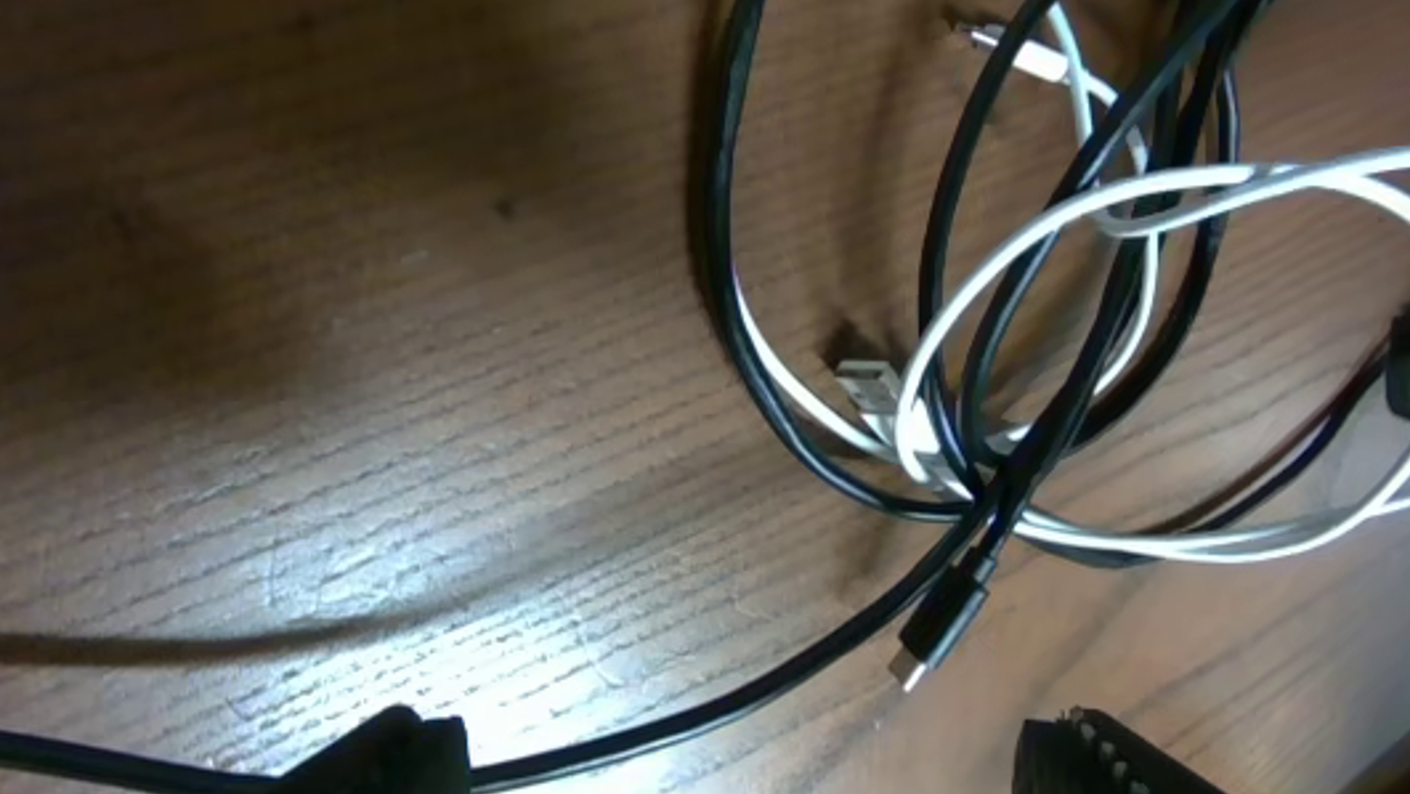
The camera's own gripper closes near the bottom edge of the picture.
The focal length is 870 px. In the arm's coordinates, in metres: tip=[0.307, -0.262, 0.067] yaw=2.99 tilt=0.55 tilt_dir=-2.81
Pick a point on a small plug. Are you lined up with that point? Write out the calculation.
Small plug: pixel (943, 614)
Spot straight below the gripper: (548, 559)
Offset right in the picture ≈ 0.073 m
Offset up in the picture ≈ -0.015 m
Picture right, in the arm's axes = (cos(yaw), sin(yaw)) = (cos(2.99), sin(2.99)) = (-0.989, 0.151)
Picture up, in the arm's axes = (-sin(yaw), cos(yaw)) = (-0.151, -0.989)
Move = offset right × picture right + offset up × picture up = 0.073 × (-0.989, 0.151) + (-0.015) × (-0.151, -0.989) = (-0.070, 0.026) m
New position = tip + move = (0.307, -0.262) + (-0.070, 0.026) = (0.237, -0.236) m
Distance to move = √((-0.070)² + 0.026²) = 0.075 m
Lined up (within 0.02 m)? 0.075 ≥ 0.02, so no
